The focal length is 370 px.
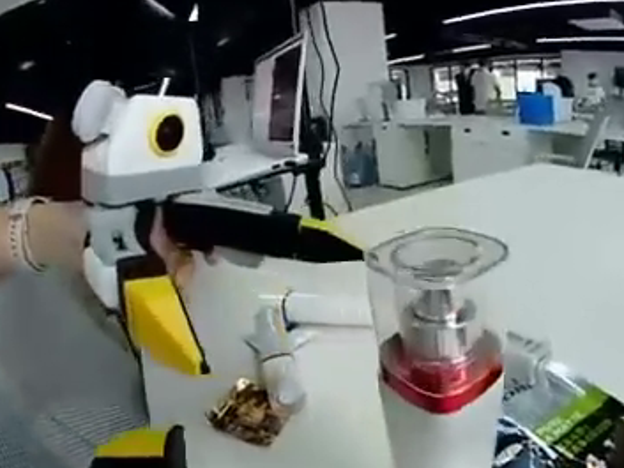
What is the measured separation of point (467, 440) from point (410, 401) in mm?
29

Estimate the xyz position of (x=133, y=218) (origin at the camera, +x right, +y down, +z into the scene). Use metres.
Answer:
(-0.103, -0.010, 0.197)

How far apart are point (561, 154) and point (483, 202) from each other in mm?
2194

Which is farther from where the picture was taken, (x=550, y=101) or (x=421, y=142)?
(x=421, y=142)

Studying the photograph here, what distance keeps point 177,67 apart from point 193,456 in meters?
1.783

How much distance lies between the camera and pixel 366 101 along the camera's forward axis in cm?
413.9

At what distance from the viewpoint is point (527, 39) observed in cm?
414.3

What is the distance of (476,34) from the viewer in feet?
14.558

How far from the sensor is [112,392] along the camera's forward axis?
316 millimetres

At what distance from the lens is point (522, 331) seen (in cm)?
29.4

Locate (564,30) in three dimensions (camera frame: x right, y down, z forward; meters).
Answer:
(3.272, -2.984, 3.749)

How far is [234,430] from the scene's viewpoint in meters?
0.256

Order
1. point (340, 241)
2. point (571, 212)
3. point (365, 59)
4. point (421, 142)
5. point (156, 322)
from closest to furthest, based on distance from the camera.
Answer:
point (156, 322), point (340, 241), point (571, 212), point (421, 142), point (365, 59)

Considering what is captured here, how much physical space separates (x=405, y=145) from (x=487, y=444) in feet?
12.159

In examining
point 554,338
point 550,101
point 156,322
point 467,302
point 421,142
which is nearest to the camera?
point 467,302

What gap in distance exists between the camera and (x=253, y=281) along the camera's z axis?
519mm

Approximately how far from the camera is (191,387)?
319 millimetres

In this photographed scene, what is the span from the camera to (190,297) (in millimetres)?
511

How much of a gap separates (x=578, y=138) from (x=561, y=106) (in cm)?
53.2

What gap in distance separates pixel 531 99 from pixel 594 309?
8.933 feet

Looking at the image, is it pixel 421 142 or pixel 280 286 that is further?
pixel 421 142

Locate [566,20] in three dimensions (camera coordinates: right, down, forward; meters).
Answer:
(3.206, -3.072, 3.592)

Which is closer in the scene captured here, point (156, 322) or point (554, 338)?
point (156, 322)
